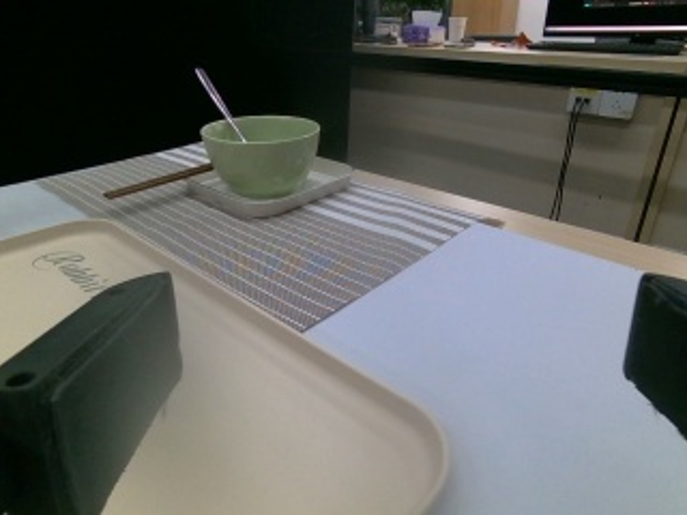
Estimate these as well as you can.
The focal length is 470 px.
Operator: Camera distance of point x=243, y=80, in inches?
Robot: Close to 43 in.
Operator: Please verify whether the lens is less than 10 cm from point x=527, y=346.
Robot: no
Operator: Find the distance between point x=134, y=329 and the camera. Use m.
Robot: Its depth is about 0.07 m.
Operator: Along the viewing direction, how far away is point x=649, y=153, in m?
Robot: Around 1.23 m.
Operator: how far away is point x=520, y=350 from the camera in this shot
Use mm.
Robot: Around 264 mm.
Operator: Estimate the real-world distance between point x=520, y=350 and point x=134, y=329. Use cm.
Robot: Just about 24 cm.
